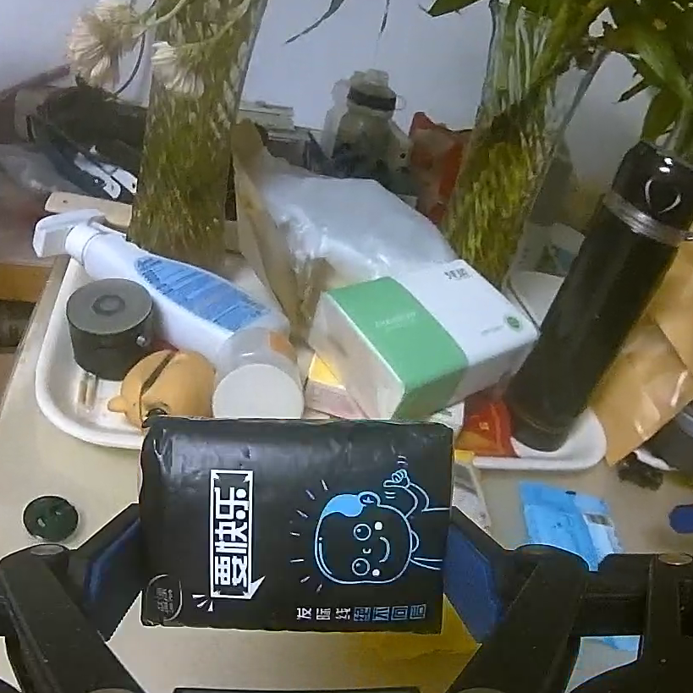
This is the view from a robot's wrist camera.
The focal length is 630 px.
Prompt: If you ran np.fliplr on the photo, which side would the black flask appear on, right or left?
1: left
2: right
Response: 1

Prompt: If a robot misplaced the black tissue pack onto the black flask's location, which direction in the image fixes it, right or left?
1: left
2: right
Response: 1

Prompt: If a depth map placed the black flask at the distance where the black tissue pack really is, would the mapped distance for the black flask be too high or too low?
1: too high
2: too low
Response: 2

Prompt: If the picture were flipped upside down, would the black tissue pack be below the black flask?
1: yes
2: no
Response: 2

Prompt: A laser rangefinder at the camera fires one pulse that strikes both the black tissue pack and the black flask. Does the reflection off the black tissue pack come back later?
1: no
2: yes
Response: 1

